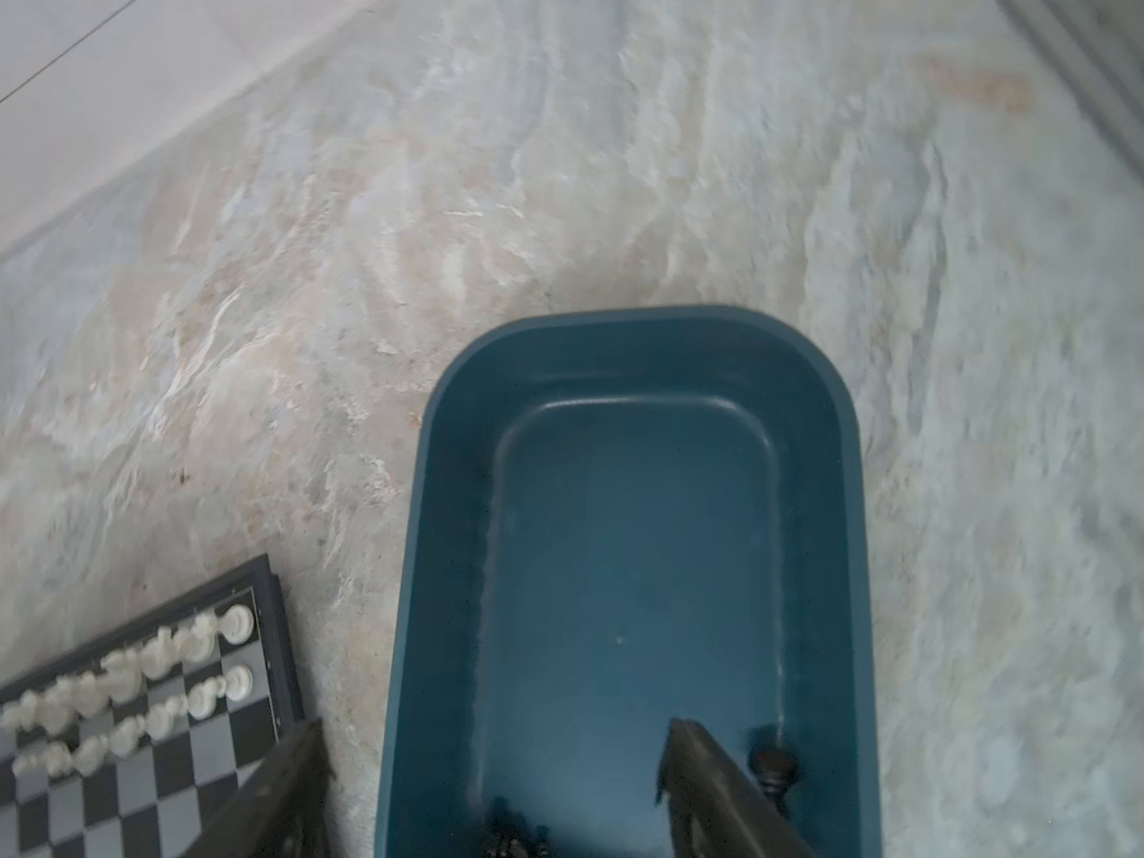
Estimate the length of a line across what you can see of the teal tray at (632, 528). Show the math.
Physical span: about 16.8 cm
Edge pixels: (400, 596), (868, 596)
Apparent span = 868 - 400 = 468 px
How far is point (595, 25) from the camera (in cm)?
33.4
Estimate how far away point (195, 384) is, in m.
0.38
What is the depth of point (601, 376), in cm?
26.1
